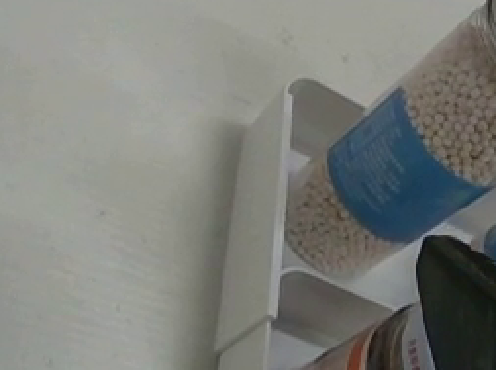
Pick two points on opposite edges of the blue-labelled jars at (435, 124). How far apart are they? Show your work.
Actual span ≈ 5.5 cm
Edges: (401, 80), (488, 191)
Span in the image = √((488 - 401)² + (191 - 80)²) = 141 px
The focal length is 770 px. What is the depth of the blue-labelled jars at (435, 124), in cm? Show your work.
Depth = focal length × actual span / span in the image = 770 × 5.5 / 141 = 30.0 cm
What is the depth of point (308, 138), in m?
0.388
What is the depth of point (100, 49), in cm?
36.7
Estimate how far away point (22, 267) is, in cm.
28.5
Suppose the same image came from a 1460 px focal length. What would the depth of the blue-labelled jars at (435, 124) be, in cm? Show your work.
Depth = focal length × actual span / span in the image = 1460 × 5.5 / 141 = 57.0 cm
